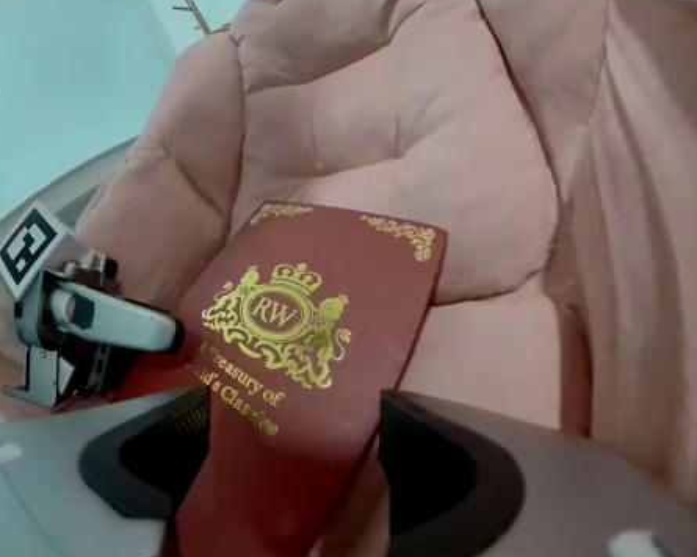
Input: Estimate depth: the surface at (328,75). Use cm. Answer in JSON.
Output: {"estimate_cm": 25.6}
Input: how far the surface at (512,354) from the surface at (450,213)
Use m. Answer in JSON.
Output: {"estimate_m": 0.108}
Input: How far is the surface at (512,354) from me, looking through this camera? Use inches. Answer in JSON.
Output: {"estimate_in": 5.6}
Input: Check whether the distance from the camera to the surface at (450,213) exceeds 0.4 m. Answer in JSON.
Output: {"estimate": false}
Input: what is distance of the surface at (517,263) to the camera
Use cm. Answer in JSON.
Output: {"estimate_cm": 15.6}
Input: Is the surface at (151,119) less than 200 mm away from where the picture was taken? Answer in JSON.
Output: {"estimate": false}
